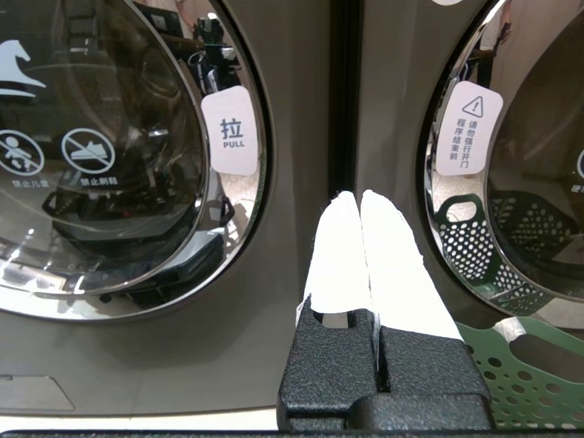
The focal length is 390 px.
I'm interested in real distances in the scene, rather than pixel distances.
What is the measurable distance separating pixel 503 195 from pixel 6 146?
54.9cm

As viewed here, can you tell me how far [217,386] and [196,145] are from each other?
1.524 feet

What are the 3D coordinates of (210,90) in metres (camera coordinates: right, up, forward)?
(-0.081, 0.130, 0.410)

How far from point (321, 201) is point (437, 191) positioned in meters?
0.148

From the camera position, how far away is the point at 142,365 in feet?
2.225

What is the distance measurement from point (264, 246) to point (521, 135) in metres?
0.330

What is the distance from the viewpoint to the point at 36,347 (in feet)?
2.144

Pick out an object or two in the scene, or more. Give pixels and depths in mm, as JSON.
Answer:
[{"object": "green perforated laundry basket", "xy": [543, 376], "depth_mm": 505}]

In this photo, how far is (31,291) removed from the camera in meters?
0.560

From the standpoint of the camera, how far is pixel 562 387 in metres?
0.498

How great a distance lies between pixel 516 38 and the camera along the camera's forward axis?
13.30 inches

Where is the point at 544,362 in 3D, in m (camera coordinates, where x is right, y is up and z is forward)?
(0.338, -0.194, 0.507)

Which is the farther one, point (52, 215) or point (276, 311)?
point (276, 311)

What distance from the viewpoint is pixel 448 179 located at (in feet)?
1.395

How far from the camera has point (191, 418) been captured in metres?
0.774

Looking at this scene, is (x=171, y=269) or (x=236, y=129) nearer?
(x=236, y=129)

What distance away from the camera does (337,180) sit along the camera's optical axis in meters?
0.510

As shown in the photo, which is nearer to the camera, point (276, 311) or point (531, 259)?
point (531, 259)
